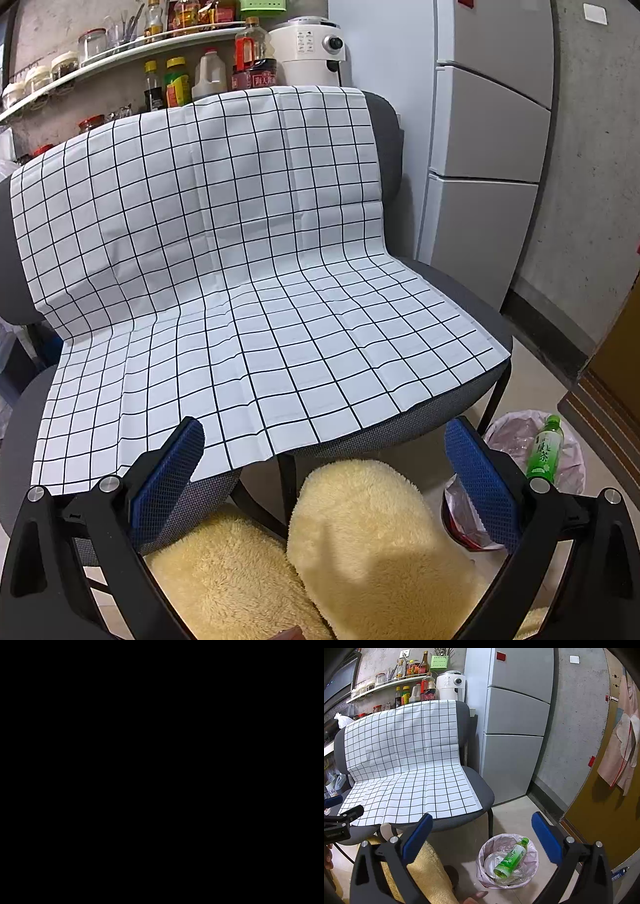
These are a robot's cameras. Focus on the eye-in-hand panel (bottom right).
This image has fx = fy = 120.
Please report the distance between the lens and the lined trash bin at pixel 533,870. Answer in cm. 36.5 centimetres
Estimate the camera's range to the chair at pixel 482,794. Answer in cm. 44.0 centimetres
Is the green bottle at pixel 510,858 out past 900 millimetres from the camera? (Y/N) N
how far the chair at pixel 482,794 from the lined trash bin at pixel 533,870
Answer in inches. 15.5 inches
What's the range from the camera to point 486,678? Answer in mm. 468 millimetres
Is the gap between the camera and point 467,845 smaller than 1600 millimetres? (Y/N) Y
